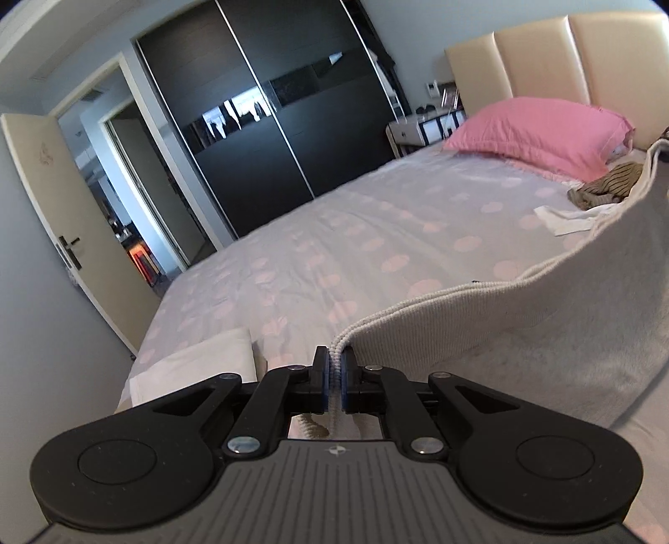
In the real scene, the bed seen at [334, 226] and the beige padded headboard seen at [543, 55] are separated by 3.9 ft, point to point.
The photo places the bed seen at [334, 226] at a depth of 3.6 ft.
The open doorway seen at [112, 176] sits 8.8 ft from the camera.
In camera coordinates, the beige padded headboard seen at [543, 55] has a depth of 2.7 ft.
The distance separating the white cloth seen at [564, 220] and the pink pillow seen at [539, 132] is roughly 1.4 ft.
